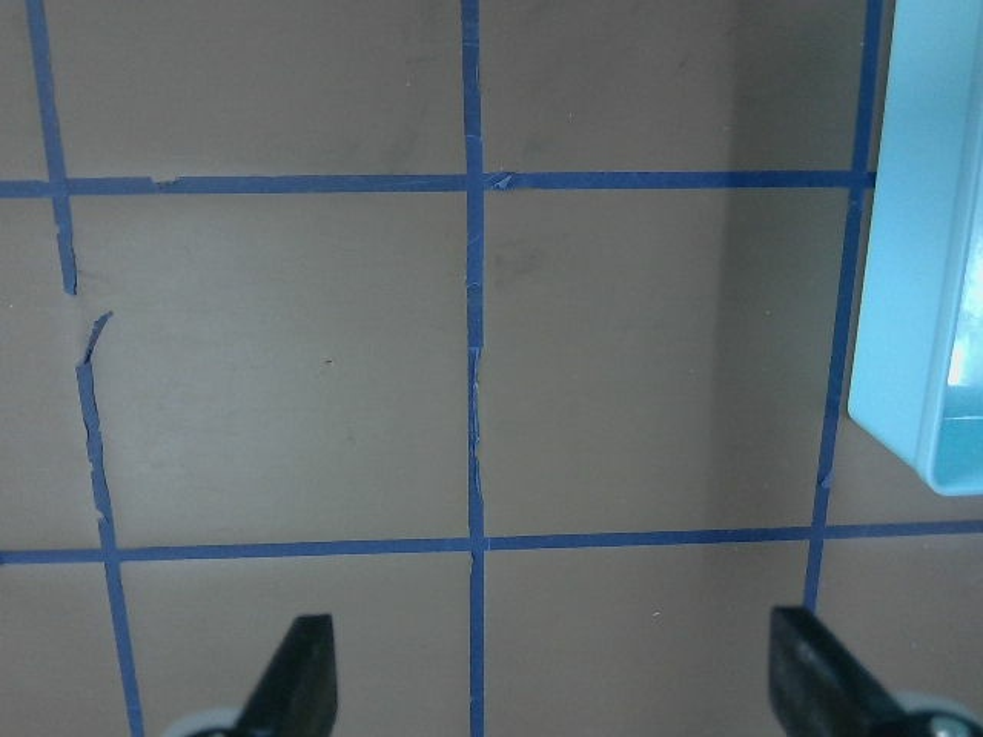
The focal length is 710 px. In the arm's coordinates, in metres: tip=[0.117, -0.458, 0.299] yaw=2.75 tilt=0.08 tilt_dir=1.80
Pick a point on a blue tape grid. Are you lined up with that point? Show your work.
Blue tape grid: pixel (476, 180)
Spot straight below the gripper: (491, 374)
Gap right in the image ≈ -0.006 m
Gap up in the image ≈ 0.121 m
Image right, in the arm's axes = (cos(yaw), sin(yaw)) = (cos(2.75), sin(2.75)) = (-0.924, 0.382)
Image up, in the arm's axes = (-sin(yaw), cos(yaw)) = (-0.382, -0.924)
Move = gap right × image right + gap up × image up = -0.006 × (-0.924, 0.382) + 0.121 × (-0.382, -0.924) = (-0.041, -0.114) m
Goal = tip + move = (0.117, -0.458) + (-0.041, -0.114) = (0.076, -0.572) m
Length of the move = √((-0.041)² + (-0.114)²) = 0.121 m
Lined up (within 0.02 m)? 0.121 ≥ 0.02, so no
